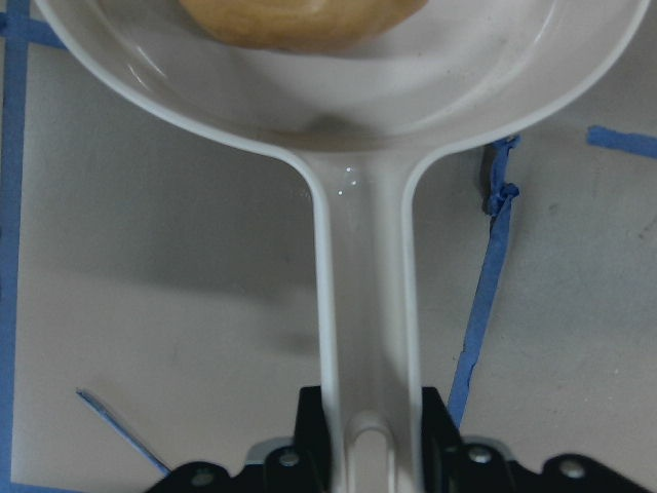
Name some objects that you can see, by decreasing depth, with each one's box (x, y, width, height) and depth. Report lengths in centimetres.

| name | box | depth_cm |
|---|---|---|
| thin blue stick | [76, 389, 95, 86] | 24.8 |
| knotted blue strip | [448, 137, 71, 289] | 23.4 |
| brown bread roll | [180, 0, 247, 52] | 17.7 |

